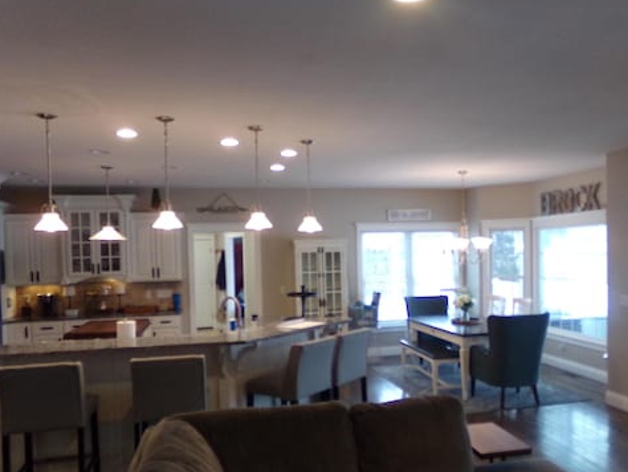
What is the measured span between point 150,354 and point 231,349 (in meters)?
0.57

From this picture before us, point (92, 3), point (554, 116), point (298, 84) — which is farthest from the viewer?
point (554, 116)

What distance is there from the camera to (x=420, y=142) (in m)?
4.91

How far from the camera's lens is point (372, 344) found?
8.41m

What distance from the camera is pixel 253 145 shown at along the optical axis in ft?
16.2

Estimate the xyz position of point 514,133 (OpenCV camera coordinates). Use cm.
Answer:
(169, -86, 454)

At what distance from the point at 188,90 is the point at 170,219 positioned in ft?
4.17

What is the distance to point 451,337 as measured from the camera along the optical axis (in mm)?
5799

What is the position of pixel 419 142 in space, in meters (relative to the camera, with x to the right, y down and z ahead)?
(0.95, -0.84, 4.91)

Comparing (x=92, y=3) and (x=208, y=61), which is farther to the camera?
(x=208, y=61)

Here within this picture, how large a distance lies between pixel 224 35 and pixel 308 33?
1.21 ft

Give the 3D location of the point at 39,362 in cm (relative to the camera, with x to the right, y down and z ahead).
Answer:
(-190, 88, 391)

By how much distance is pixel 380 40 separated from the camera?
2582 millimetres

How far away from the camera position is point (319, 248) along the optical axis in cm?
813

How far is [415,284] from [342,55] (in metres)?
6.32

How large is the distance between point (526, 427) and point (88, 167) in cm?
518

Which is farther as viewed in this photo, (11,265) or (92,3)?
(11,265)

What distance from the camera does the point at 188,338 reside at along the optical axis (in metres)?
4.19

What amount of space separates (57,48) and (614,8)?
2462mm

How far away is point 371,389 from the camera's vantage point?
6.38 metres

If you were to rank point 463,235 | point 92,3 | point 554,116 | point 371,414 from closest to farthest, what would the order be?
1. point 92,3
2. point 371,414
3. point 554,116
4. point 463,235

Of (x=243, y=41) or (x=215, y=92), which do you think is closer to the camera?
(x=243, y=41)

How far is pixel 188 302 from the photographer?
7801mm
